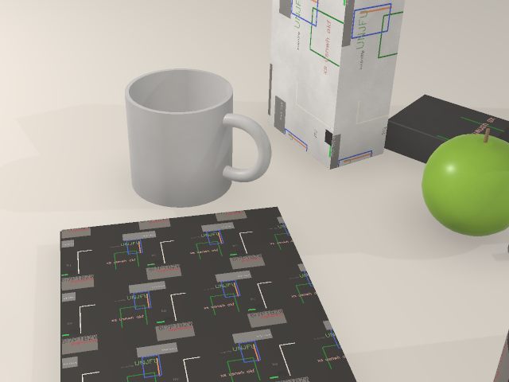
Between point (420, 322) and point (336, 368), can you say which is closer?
point (336, 368)

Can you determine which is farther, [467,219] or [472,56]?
[472,56]

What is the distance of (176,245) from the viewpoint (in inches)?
18.75

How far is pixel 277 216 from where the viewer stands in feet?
1.668

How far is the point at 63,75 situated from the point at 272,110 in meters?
0.235

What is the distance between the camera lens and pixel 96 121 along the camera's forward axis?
25.58 inches

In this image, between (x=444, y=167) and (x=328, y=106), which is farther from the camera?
(x=328, y=106)

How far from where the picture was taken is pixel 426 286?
46.7cm

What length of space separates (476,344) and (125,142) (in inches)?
13.37

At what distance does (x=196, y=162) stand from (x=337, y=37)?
0.460 feet

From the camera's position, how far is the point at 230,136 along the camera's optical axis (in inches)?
21.11

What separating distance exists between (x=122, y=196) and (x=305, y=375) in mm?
229

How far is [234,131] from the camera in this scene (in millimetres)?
640

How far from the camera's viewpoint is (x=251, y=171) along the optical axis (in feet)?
1.732

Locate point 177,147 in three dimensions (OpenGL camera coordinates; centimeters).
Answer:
(-5.5, 3.1, -50.8)

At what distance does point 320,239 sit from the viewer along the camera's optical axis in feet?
1.662

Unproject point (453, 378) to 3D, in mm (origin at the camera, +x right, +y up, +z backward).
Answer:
(112, -105, -401)
